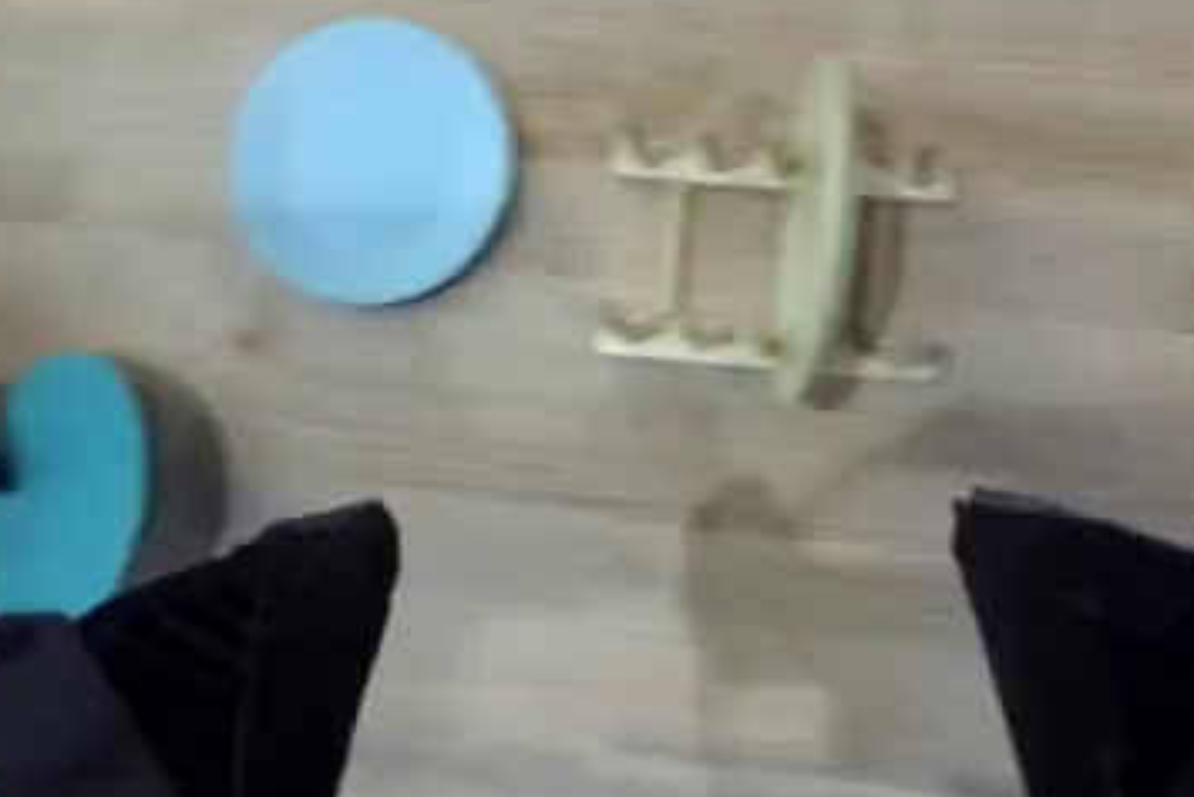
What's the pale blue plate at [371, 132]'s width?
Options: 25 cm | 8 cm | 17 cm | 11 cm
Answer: 11 cm
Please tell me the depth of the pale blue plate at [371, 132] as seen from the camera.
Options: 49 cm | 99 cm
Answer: 49 cm
